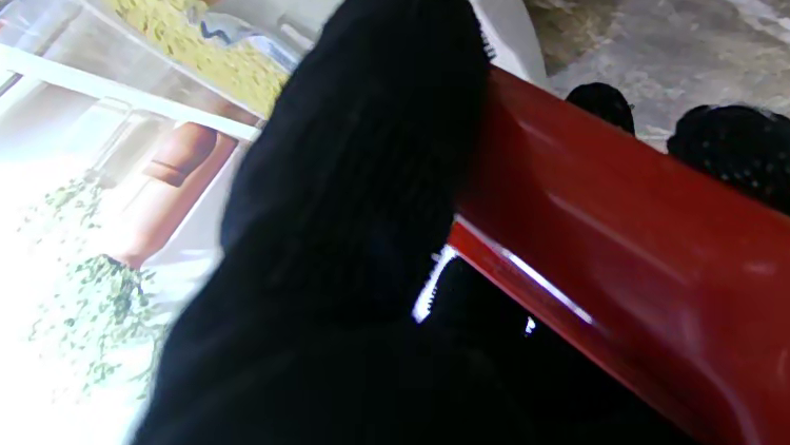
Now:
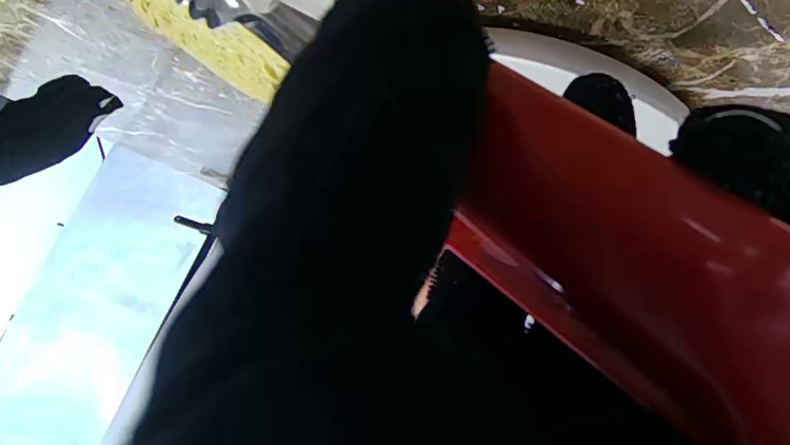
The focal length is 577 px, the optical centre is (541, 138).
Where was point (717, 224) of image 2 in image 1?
on the gripper
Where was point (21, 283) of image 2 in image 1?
out of view
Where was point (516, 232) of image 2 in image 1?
on the gripper
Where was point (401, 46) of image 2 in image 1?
on the gripper
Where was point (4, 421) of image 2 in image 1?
out of view
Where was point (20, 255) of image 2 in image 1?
out of view
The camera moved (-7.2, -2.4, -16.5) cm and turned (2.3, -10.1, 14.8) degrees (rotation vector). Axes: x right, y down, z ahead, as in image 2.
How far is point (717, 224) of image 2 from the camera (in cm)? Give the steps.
Match in image 1: it moves with the camera, so can't triangulate
Estimated depth ≈ 8.1 cm
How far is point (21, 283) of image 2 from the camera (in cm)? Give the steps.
Match in image 1: out of view, so can't triangulate
Estimated depth ≈ 227.1 cm
